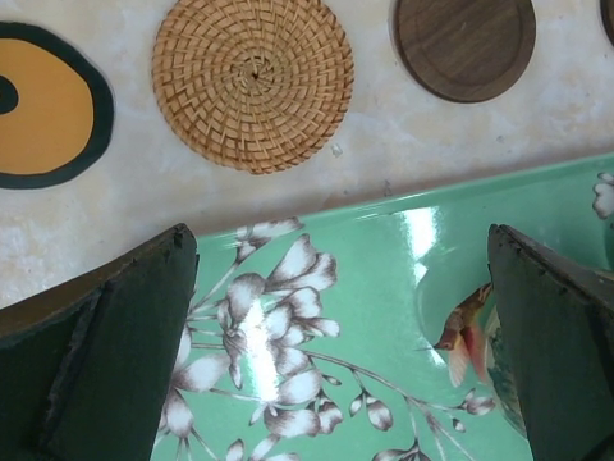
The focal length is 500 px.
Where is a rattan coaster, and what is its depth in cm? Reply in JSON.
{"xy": [251, 51], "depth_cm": 26.8}
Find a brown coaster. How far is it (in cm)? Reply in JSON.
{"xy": [464, 13], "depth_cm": 29.3}
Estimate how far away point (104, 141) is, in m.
0.257
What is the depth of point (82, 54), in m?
0.254
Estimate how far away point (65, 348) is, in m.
0.081
